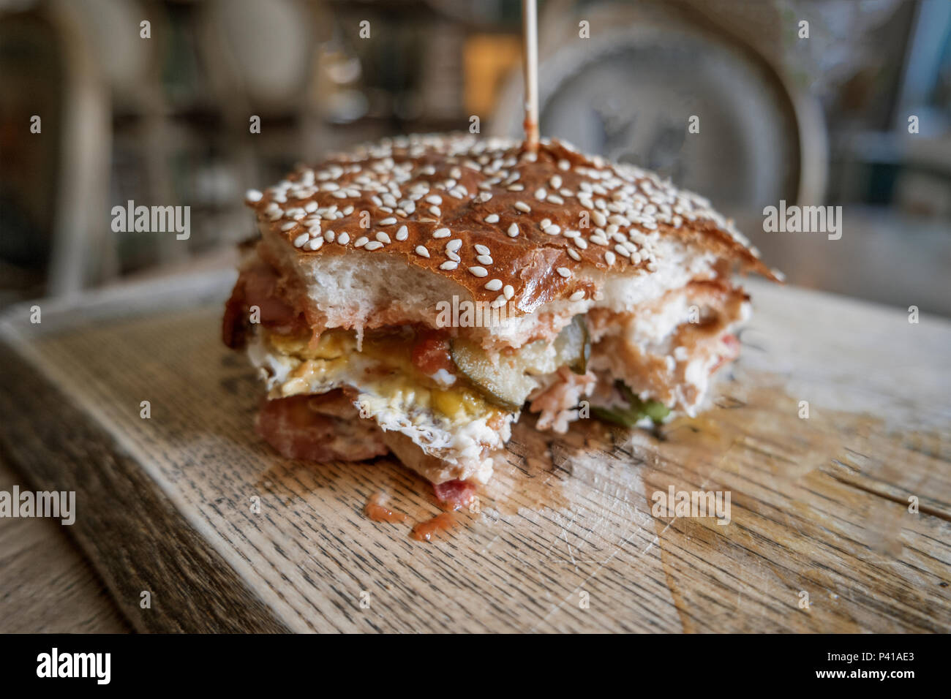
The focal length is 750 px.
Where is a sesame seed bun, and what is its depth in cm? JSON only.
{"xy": [478, 230], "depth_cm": 13.8}
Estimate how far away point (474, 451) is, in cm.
13.2
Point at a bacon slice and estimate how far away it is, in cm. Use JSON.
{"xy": [317, 430], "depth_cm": 14.3}
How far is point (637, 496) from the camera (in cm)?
13.6
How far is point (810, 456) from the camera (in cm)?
14.7
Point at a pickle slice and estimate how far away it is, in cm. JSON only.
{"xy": [521, 364], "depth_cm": 14.2}
